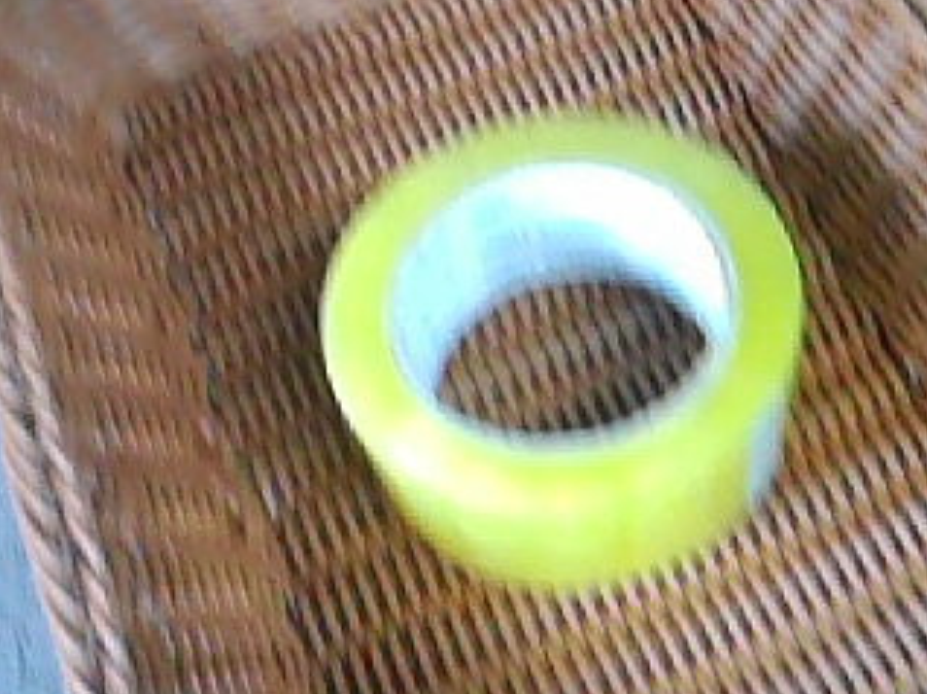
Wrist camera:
Width of the tape at (529, 205) greater than 49 millimetres?
[1] Yes [2] No
Answer: 1
Say the depth of the tape at (529, 205).
[1] 163 millimetres [2] 727 millimetres [3] 344 millimetres
Answer: 3
